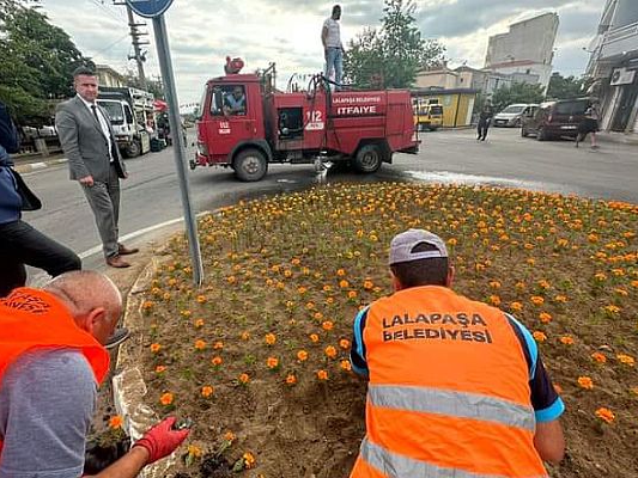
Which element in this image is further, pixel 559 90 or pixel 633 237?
pixel 559 90

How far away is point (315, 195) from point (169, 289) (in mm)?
3489

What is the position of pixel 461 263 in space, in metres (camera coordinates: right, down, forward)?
(1.36, 0.24, 3.56)

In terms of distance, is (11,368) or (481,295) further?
(481,295)

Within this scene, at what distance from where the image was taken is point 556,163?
10.9m

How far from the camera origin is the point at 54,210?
21.5ft

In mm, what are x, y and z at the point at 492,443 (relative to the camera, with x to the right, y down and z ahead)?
(492, 587, 1061)

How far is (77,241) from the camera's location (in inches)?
192

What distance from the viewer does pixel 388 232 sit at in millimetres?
4307

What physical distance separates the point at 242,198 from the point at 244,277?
4.20 meters

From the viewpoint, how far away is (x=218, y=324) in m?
2.72

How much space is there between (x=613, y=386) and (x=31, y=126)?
22990 millimetres

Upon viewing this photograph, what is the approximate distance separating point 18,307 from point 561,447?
1.90m

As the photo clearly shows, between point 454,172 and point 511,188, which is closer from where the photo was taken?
point 511,188

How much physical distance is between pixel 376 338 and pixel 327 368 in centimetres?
107

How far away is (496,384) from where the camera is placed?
1134mm

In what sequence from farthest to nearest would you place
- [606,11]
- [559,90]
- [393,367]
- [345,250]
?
[559,90], [606,11], [345,250], [393,367]

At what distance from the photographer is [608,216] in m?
4.79

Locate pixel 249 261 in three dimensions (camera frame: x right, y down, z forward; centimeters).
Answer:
(-75, 24, 377)

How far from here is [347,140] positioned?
30.9ft

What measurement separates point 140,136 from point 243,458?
17396mm

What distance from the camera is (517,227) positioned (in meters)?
4.40

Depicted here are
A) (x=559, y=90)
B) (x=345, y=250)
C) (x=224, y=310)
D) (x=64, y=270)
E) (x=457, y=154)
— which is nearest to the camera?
(x=64, y=270)
